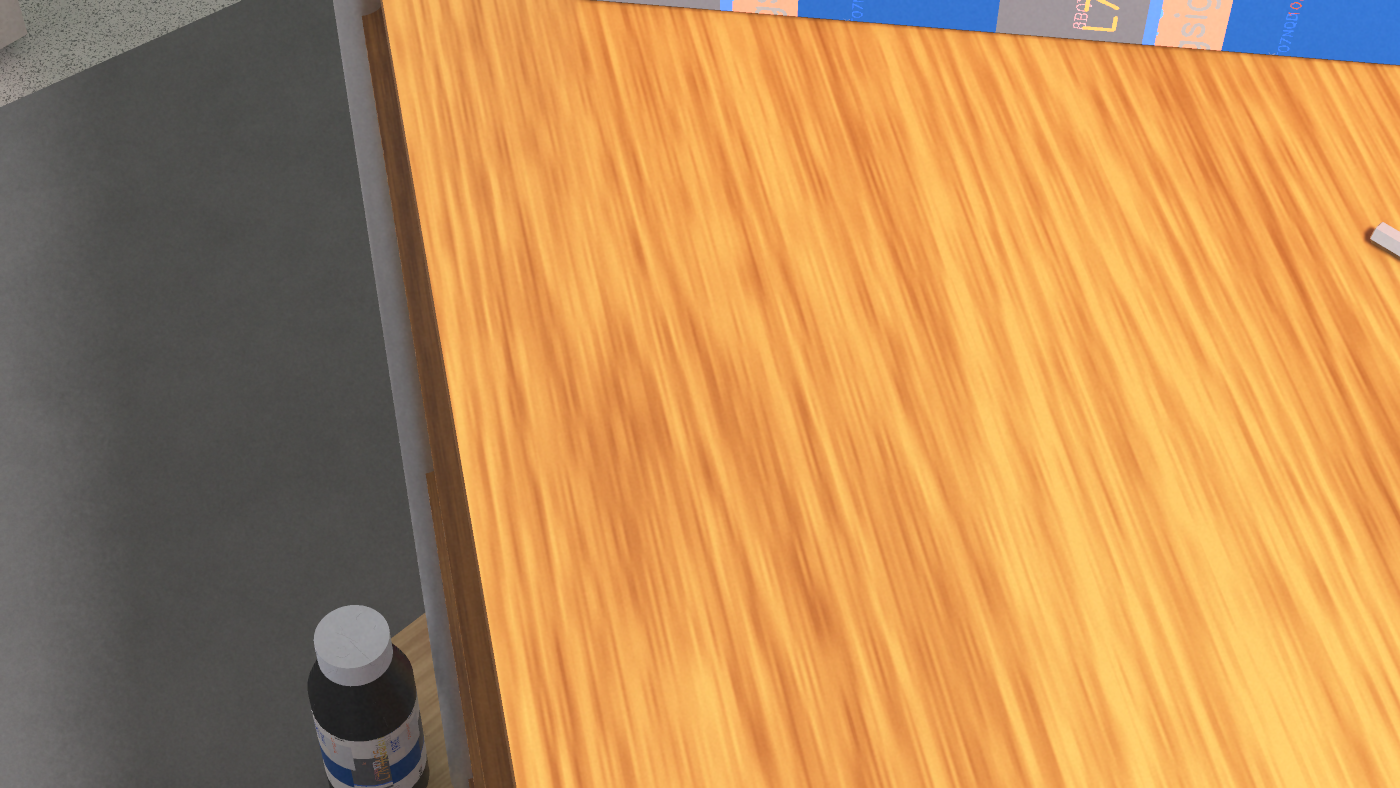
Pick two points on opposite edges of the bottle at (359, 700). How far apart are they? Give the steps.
Actual size ≈ 4.2 cm
Edge pixels: (311, 709), (416, 691)
Size in pixels = √((416 - 311)² + (709 - 691)²) = 107 px
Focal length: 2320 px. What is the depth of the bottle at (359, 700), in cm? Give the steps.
Depth = focal length × actual size / size in pixels = 2320 × 4.2 / 107 = 91.1 cm
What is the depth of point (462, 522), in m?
0.547
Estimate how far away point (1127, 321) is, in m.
0.304
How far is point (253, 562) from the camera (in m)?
1.077
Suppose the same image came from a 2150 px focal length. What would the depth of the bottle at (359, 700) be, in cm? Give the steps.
Depth = focal length × actual size / size in pixels = 2150 × 4.2 / 107 = 84.4 cm
